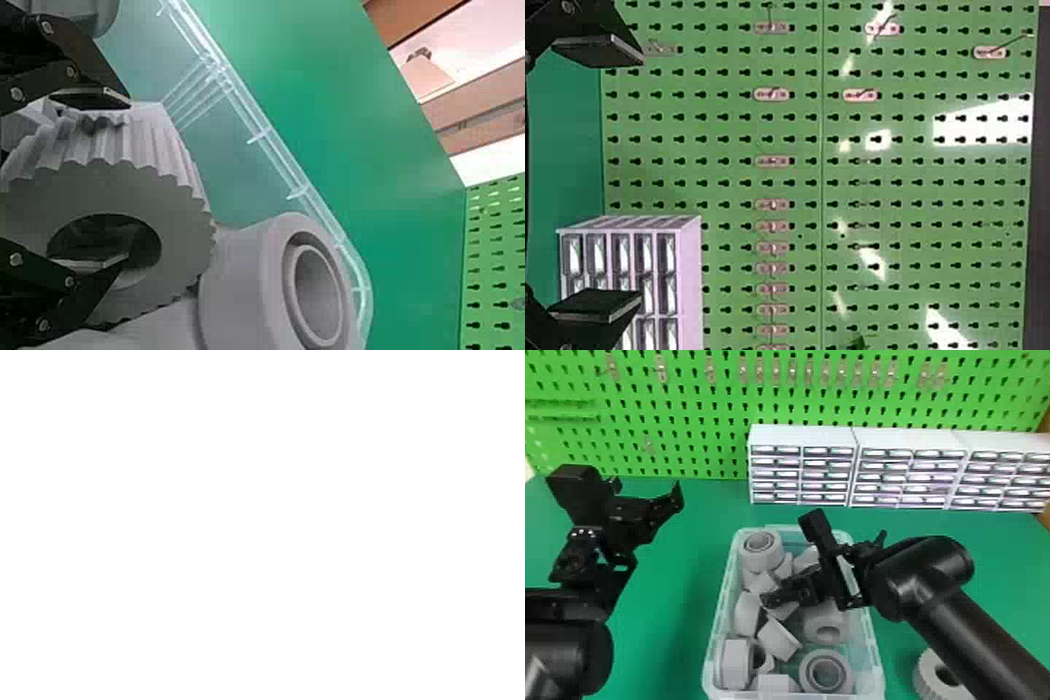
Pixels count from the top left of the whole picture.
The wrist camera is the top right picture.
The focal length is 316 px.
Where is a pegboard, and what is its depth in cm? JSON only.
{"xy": [920, 182], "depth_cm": 74.4}
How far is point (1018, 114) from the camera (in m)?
0.729
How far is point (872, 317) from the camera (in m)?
0.750
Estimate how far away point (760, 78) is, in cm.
70.8
